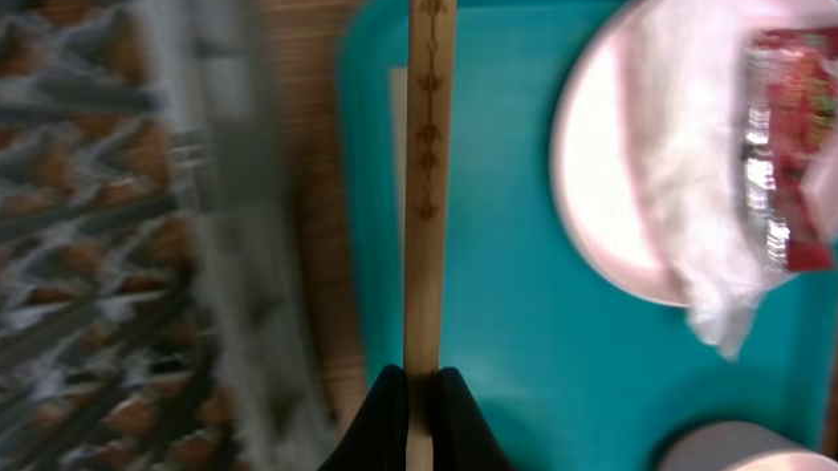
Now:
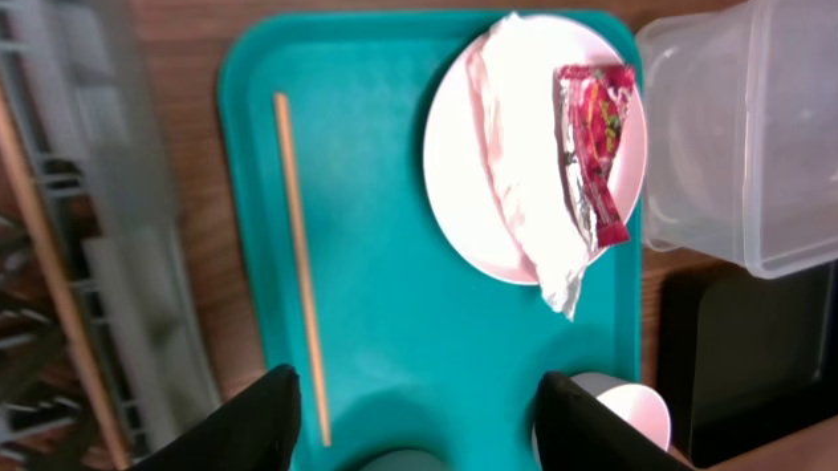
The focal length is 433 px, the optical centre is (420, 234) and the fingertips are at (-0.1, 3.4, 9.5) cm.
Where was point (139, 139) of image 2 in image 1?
[257, 113]
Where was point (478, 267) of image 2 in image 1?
[610, 279]
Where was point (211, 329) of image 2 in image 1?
[318, 309]
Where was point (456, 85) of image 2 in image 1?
[601, 58]
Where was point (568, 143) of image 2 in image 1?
[752, 132]
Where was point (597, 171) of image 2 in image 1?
[793, 172]
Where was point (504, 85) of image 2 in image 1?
[670, 57]
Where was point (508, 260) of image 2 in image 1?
[650, 274]
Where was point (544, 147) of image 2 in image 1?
[716, 136]
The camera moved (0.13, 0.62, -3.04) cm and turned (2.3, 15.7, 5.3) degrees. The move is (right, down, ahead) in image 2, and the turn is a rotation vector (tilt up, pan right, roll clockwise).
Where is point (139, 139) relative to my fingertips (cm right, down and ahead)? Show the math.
Same point in image 1: (257, 113)
Lens distortion: small
Without the rotation = (257, 113) rotated by (-2.3, -15.7, -5.3) degrees = (92, 137)
Disparity in x = 92 - 139 = -47 px
Pixels from centre = 92 - 420 = -328 px
Depth = (focal length × move right - pixels from centre × move ahead) / disparity = (433 × 0.13 - (-328) × (-3.04)) / (-47) = (56.29 - 997.12) / (-47) = -940.83 / (-47) = 20.0 cm
Right of the camera = (x - centre x) × depth / focal length = (139 - 420) × 20.0 / 433 = -13.0 cm
Down from the camera = (y - centre y) × depth / focal length = (139 - 234) × 20.0 / 433 = -4.4 cm
From the fingertips = (right, down, depth) - fingertips = (-13.0, -4.4, 20.0) - (-0.1, 3.4, 9.5) = (-12.9, -7.8, 10.5) cm
Between the fingers? no
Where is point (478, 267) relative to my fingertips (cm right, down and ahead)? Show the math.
Same point in image 1: (610, 279)
Lens distortion: small
Without the rotation = (610, 279) rotated by (-2.3, -15.7, -5.3) degrees = (485, 281)
Disparity in y = 281 - 267 = 14 px
Pixels from centre = 281 - 234 = 47 px
Depth = (focal length × move down - pixels from centre × move ahead) / disparity = (433 × 0.62 - 47 × (-3.04)) / 14 = (268.46 - (-142.88)) / 14 = 411.34 / 14 = 29.4 cm
Right of the camera = (x - centre x) × depth / focal length = (478 - 420) × 29.4 / 433 = 3.9 cm
Down from the camera = (y - centre y) × depth / focal length = (267 - 234) × 29.4 / 433 = 2.2 cm
From the fingertips = (right, down, depth) - fingertips = (3.9, 2.2, 29.4) - (-0.1, 3.4, 9.5) = (4.0, -1.2, 19.9) cm
Between the fingers? no
